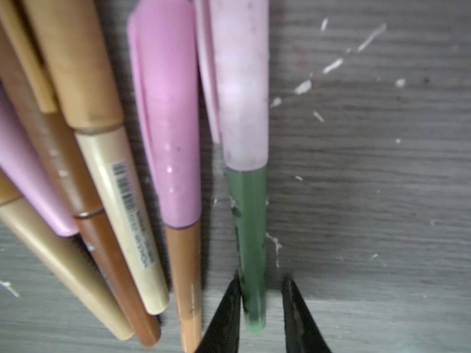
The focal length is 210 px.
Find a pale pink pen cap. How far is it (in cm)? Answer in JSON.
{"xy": [162, 41], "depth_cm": 4.7}
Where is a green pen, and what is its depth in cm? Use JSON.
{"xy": [232, 6], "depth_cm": 4.3}
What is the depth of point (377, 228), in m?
0.078
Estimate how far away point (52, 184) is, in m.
0.069
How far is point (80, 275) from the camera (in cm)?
8.7
